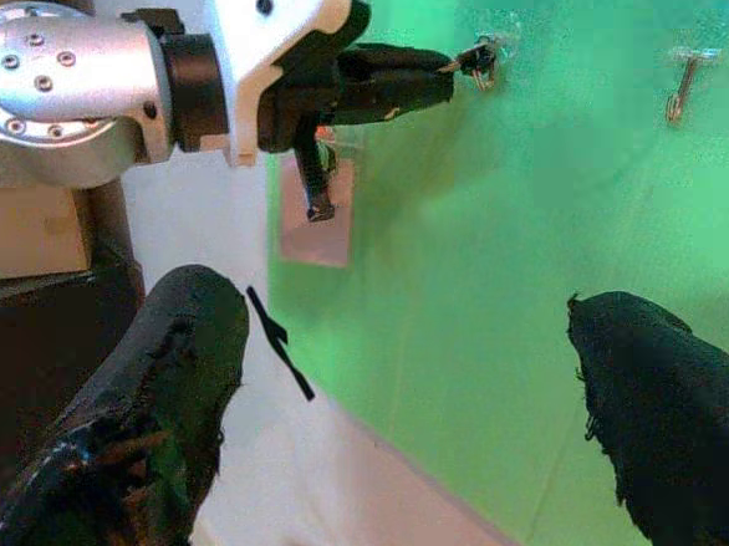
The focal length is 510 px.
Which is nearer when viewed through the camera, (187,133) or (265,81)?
(265,81)

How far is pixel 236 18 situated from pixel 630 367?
15.9 cm

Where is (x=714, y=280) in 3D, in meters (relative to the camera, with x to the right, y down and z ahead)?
(0.150, 0.003, 0.210)

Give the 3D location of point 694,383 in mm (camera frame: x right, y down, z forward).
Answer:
(46, 15, 69)

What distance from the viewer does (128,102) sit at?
183mm

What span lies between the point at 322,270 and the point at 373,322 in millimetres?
61

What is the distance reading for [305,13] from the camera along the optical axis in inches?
5.98

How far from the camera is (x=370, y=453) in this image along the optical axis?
0.431 m

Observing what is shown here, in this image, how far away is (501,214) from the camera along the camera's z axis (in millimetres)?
272

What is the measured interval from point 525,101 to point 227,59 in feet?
0.477

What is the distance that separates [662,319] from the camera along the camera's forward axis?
8.6cm

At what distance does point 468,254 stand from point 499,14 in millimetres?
129

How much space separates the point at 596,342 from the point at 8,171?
0.210m

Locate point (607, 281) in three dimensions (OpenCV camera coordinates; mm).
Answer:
(119, 4, 243)

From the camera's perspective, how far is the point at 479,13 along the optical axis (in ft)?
0.810

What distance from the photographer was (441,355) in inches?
13.21

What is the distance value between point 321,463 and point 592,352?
1.473ft

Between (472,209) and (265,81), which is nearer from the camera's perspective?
(265,81)

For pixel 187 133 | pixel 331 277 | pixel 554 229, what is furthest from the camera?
pixel 331 277

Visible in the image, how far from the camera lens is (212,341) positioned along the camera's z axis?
0.266ft

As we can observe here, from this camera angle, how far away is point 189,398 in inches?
2.81

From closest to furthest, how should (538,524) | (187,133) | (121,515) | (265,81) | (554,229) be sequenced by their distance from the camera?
(121,515) → (265,81) → (187,133) → (554,229) → (538,524)

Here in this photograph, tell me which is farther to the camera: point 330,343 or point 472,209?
point 330,343
